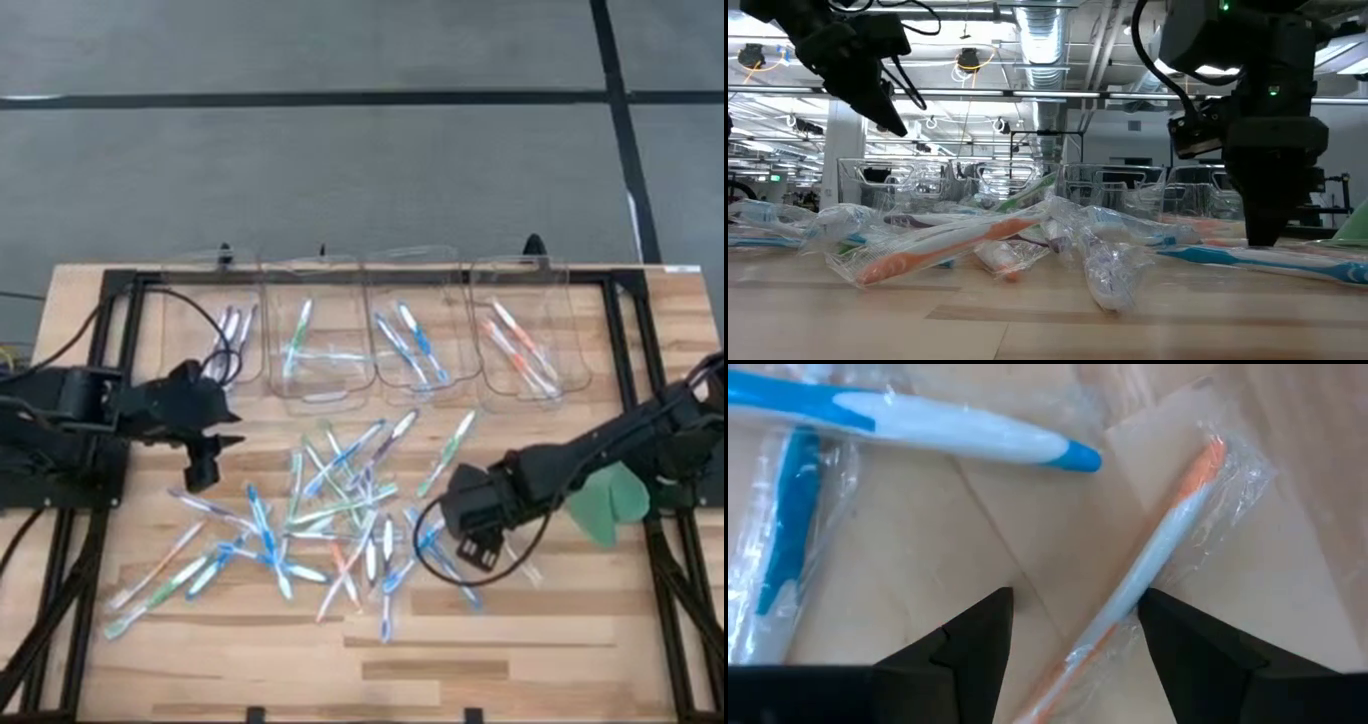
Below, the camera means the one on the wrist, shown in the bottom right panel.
So is the orange-and-white wrapped toothbrush near (1153, 568) left of the fingers, or right of them? Answer in a sentence. Horizontally, the orange-and-white wrapped toothbrush near (1153, 568) is offset from the gripper to the right.
For the fingertips to meet the blue-and-white toothbrush near (928, 419), what sideways, vertical and forward/back shift is required, in centimetres? Answer in a sentence. Reaching the blue-and-white toothbrush near (928, 419) means the fingers travel 3.8 centimetres left, 5.7 centimetres up and 1.6 centimetres back.
Find the depth of the orange-and-white wrapped toothbrush near (1153, 568). Use centimetres. Answer in a sentence. In this image, the depth of the orange-and-white wrapped toothbrush near (1153, 568) is roughly 9.3 centimetres.
Estimate the vertical offset, in the gripper frame, from the end-effector axis to the orange-and-white wrapped toothbrush near (1153, 568). Use centimetres. Answer in a sentence. On the wrist cam picture, the orange-and-white wrapped toothbrush near (1153, 568) is away from where the fingers aim, vertically, by 1.7 centimetres up.
